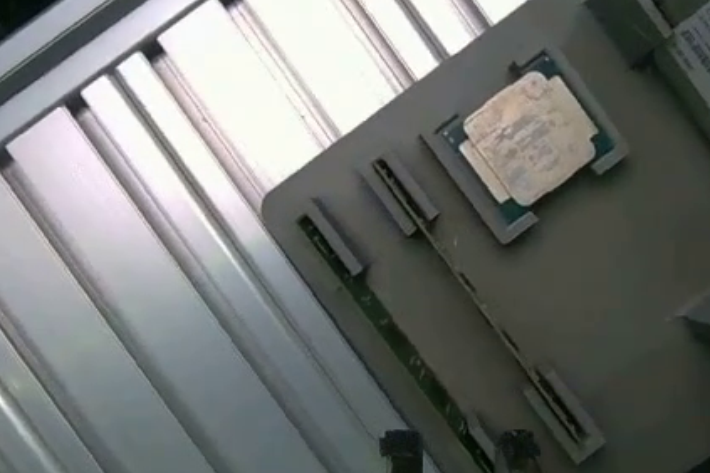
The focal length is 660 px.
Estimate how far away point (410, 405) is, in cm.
27.7
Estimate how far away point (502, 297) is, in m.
0.27
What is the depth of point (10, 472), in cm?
28.3
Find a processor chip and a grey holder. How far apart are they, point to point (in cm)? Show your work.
Processor chip: pixel (532, 133), depth: about 25.9 cm
Grey holder: pixel (618, 2), depth: about 24.8 cm
Difference in the image plane: about 5.7 cm
Depth difference = 25.9 - 24.8 = 1.1 cm
Straight-line distance = sqrt(difference in the image plane^2 + depth difference^2) = sqrt(5.7^2 + 1.1^2) = 5.8 cm
